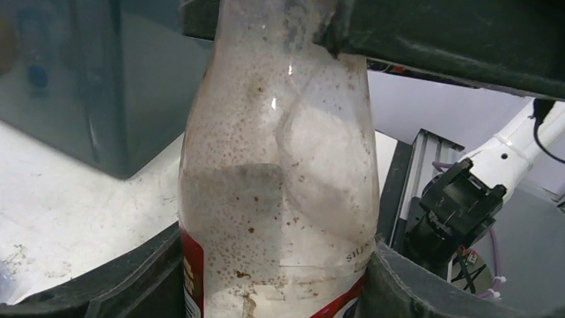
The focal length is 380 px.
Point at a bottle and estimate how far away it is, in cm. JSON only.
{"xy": [277, 177], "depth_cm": 8.7}
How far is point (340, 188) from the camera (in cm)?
9.3
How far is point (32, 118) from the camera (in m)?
0.49
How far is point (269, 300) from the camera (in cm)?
9.9
